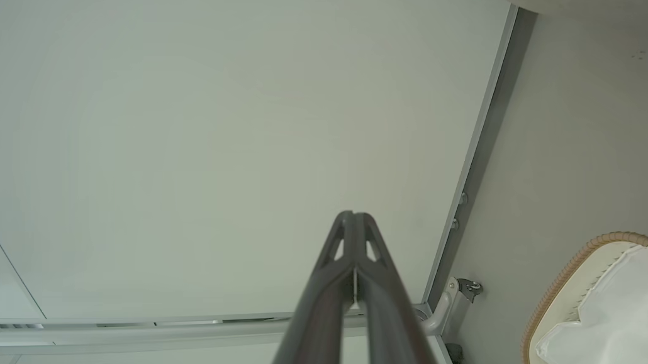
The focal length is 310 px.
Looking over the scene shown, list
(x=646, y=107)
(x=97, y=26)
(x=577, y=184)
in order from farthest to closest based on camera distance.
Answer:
(x=97, y=26)
(x=577, y=184)
(x=646, y=107)

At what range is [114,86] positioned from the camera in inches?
24.24

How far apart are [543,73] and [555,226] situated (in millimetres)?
310

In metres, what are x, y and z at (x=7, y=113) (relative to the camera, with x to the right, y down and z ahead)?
(-0.621, -0.135, 0.622)

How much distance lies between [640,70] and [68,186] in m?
1.080

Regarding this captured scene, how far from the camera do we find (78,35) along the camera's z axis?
1.879 ft

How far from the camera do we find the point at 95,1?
553 mm

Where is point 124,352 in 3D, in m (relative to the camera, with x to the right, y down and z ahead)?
(-0.507, 0.436, 0.783)

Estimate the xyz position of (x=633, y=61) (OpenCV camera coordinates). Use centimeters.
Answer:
(46.2, -18.1, 42.1)

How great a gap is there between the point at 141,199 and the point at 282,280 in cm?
41.7

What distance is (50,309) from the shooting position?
0.876 m

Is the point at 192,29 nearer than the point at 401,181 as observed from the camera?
Yes

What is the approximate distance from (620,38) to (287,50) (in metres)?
0.556

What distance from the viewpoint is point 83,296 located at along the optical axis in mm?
863

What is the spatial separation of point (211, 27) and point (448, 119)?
20.58 inches

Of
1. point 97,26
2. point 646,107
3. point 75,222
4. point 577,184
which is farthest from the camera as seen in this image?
point 75,222

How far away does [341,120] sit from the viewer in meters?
0.683

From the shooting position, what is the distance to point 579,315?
0.388m

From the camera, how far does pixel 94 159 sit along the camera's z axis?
2.228 feet

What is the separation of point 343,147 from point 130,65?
0.445 meters

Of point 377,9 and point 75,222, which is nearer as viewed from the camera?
point 377,9

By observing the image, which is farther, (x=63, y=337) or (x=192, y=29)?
(x=63, y=337)

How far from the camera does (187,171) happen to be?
70.9cm
